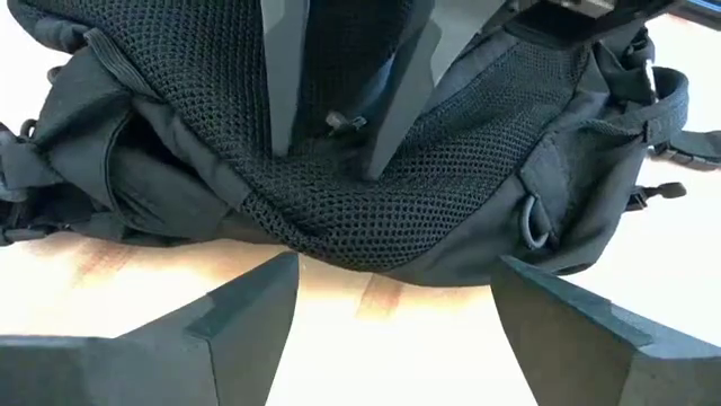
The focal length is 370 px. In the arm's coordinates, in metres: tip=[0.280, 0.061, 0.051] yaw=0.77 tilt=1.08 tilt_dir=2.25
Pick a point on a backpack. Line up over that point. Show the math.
Backpack: pixel (524, 187)
Going straight down, the gripper lands at: (362, 347)
Offset right in the image ≈ 0.066 m
Offset up in the image ≈ 0.058 m
Image right, in the arm's axes = (cos(yaw), sin(yaw)) = (cos(0.77), sin(0.77)) = (0.718, 0.696)
Image up, in the arm's axes = (-sin(yaw), cos(yaw)) = (-0.696, 0.718)
Move = offset right * image right + offset up * image up = 0.066 * (0.718, 0.696) + 0.058 * (-0.696, 0.718) = (0.007, 0.088) m
Goal = tip + move = (0.280, 0.061) + (0.007, 0.088) = (0.287, 0.149) m
Length of the move = sqrt(0.007^2 + 0.088^2) = 0.088 m
Lined up before the move (within 0.02 m)? 0.088 >= 0.02, so no
